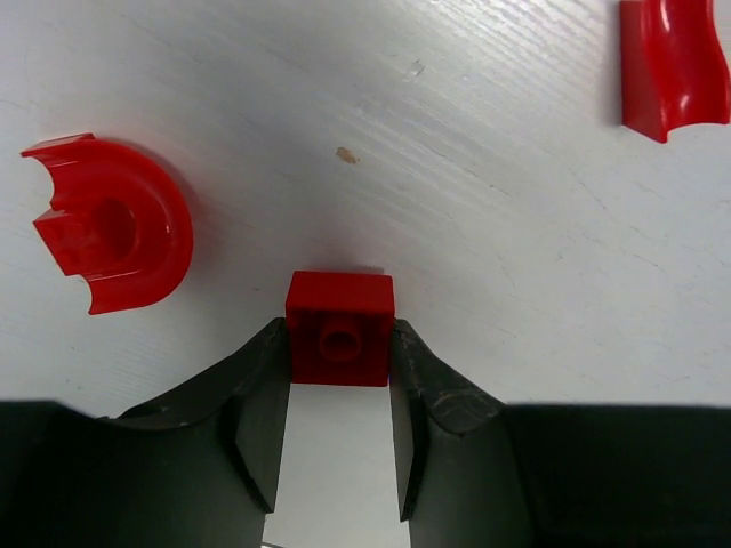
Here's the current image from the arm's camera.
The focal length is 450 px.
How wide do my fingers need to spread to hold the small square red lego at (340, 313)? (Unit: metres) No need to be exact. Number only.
0.03
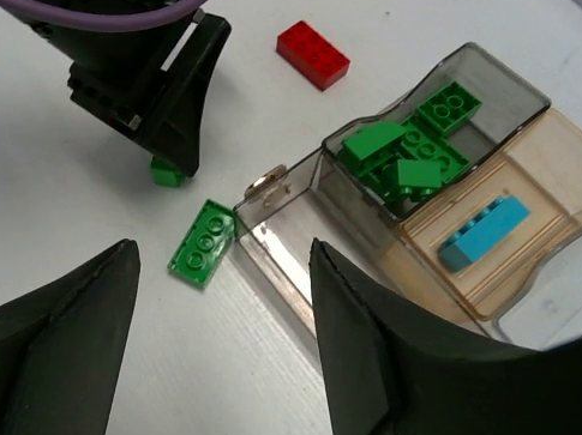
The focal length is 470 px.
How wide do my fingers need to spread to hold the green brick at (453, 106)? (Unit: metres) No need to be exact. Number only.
0.04
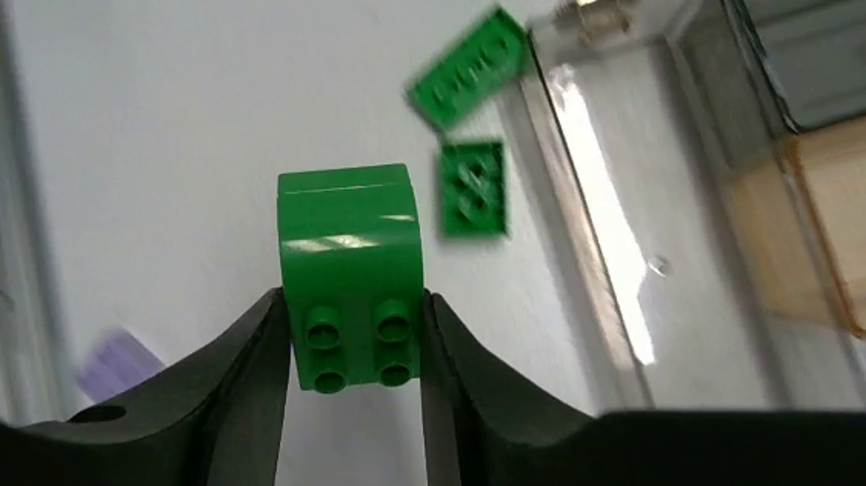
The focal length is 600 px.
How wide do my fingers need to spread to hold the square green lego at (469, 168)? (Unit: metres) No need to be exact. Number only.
0.03
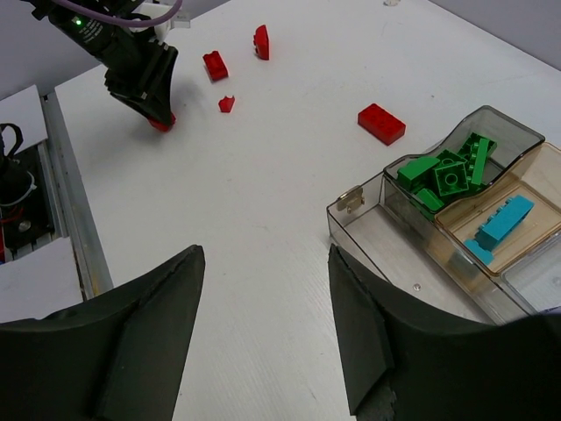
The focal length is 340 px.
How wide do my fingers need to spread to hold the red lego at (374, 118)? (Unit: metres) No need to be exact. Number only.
0.04
